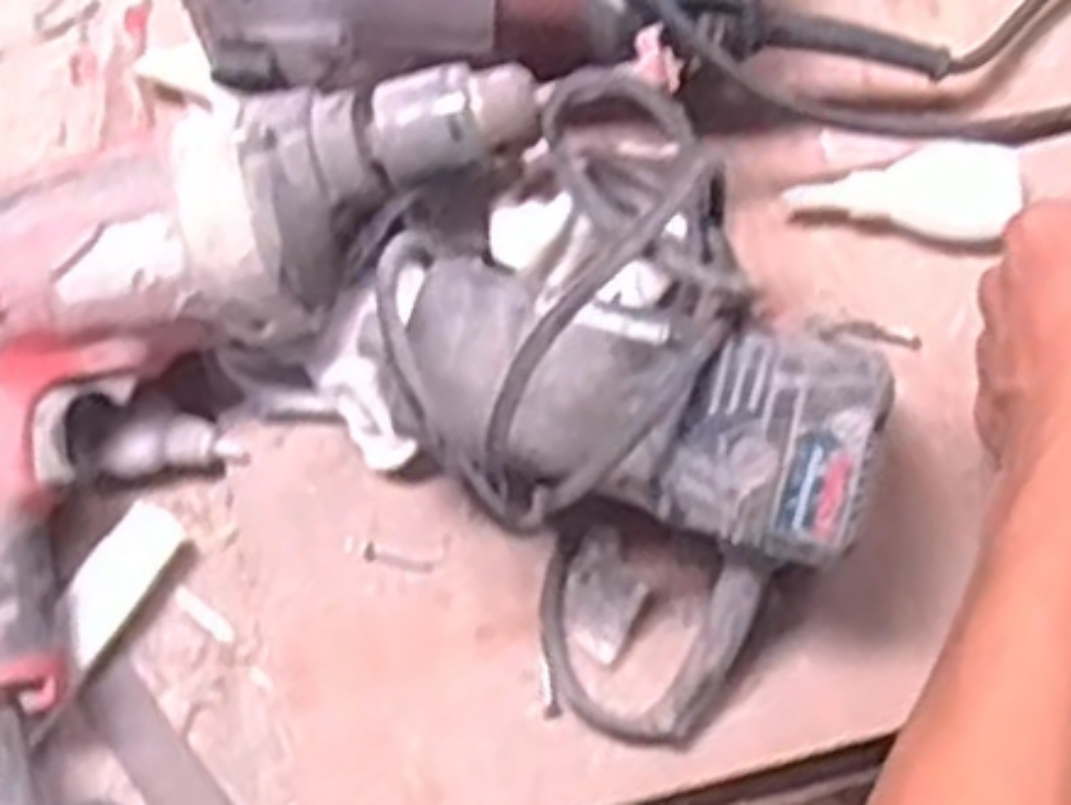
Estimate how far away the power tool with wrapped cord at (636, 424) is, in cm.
52.1
